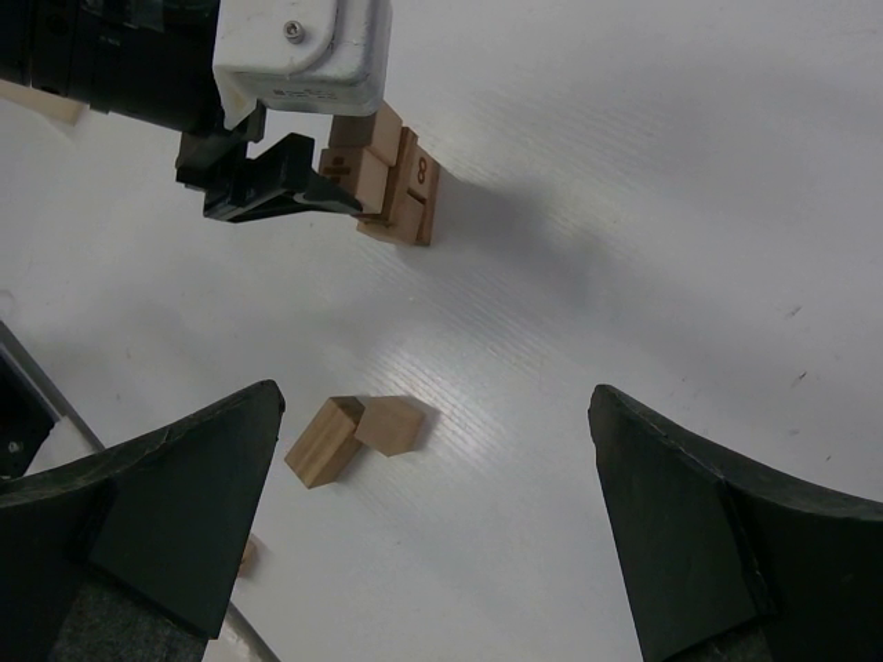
Turn the image a quarter turn anticlockwise: which of the small cube located at (x=353, y=168) or the block located at (x=326, y=447) is then nearer the right-hand edge? Answer: The block
A horizontal line sweeps up the photo from the bottom edge. Which of the small cube located at (x=353, y=168) or the block located at (x=326, y=447) does it touch first? Answer: The block
